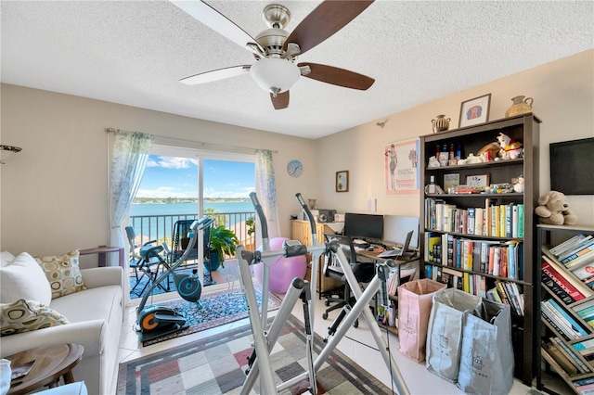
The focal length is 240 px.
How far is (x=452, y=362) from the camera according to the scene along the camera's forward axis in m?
1.68

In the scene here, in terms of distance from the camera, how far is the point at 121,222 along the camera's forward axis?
2.70 m

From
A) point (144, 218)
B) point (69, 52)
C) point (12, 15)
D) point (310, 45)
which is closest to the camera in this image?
point (310, 45)

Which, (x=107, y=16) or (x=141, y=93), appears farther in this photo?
(x=141, y=93)

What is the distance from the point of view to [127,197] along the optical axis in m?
2.73

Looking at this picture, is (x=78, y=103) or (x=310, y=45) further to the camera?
(x=78, y=103)

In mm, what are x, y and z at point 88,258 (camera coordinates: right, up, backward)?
(-2296, -670, -2592)

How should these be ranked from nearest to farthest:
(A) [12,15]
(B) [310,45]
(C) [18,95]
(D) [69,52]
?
(B) [310,45]
(A) [12,15]
(D) [69,52]
(C) [18,95]

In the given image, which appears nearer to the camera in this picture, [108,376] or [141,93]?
[108,376]

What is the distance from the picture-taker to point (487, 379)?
60.2 inches

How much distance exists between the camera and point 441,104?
8.18 ft

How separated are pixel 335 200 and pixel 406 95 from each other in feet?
6.26

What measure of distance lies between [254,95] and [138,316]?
247 centimetres

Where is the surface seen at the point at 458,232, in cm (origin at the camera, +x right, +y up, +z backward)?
(145, -31, -211)

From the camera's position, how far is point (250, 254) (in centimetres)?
120

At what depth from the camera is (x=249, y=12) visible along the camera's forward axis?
53.6 inches

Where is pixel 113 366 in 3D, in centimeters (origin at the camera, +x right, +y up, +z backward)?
(-139, -129, -179)

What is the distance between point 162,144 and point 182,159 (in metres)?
0.34

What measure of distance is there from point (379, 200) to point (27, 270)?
346cm

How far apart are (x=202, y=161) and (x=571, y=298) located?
3783mm

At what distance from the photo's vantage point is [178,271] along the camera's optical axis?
371 centimetres

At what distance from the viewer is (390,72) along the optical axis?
200 cm

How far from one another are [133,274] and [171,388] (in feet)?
9.00
